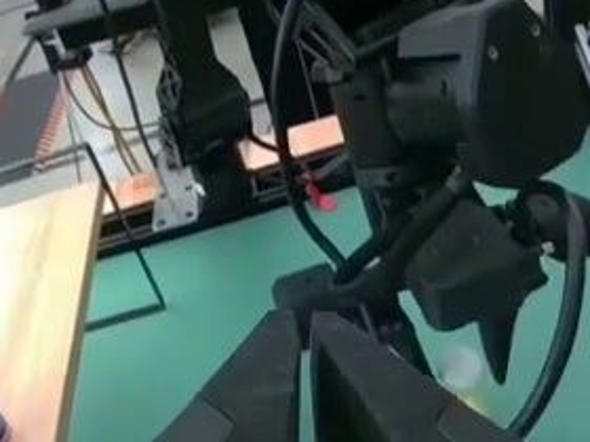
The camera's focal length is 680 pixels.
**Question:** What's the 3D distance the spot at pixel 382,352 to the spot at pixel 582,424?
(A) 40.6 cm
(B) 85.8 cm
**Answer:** (A)

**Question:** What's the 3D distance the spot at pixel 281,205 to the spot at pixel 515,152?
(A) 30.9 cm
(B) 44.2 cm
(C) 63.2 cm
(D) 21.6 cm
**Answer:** (B)

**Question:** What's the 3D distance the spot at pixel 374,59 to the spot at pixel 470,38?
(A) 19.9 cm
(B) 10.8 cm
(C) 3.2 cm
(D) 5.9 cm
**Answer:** (D)

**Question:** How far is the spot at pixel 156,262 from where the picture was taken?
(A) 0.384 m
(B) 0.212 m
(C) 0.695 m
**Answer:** (C)

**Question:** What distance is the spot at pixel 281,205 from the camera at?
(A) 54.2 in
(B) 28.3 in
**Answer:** (B)

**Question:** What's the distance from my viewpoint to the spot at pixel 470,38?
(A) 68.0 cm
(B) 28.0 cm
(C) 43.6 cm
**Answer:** (B)

